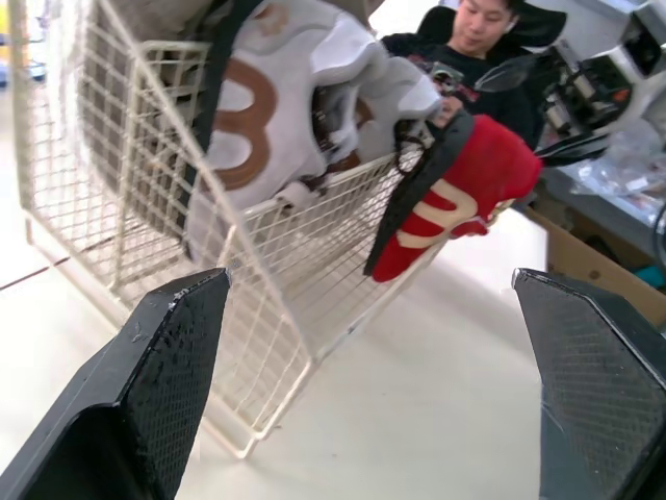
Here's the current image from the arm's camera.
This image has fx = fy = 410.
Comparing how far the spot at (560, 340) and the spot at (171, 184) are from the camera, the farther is the spot at (171, 184).
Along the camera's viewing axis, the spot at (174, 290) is 3.1 inches out.
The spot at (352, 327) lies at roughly 9.2 inches from the camera.
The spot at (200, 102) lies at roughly 7.2 inches from the camera.
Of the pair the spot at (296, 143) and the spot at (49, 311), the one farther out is the spot at (49, 311).
